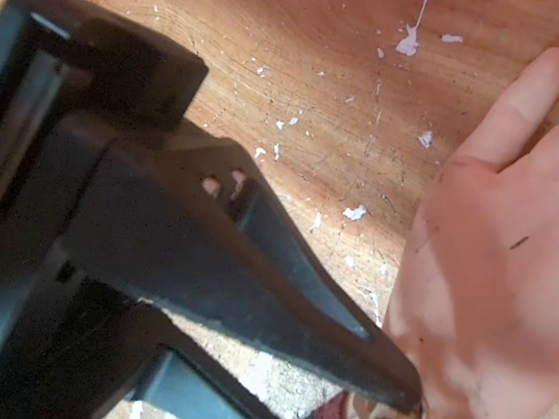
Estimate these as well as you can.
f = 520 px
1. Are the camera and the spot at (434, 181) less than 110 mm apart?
Nope.
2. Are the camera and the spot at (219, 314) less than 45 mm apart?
Nope.
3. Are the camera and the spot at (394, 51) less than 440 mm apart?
Yep.
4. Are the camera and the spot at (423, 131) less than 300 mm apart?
Yep.
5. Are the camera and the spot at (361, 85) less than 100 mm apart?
Nope.
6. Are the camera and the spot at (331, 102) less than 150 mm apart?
Nope.
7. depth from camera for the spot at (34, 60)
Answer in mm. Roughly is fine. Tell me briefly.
Estimated at 107 mm.
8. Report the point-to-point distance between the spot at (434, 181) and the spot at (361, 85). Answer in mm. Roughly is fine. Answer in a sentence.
That's roughly 58 mm.
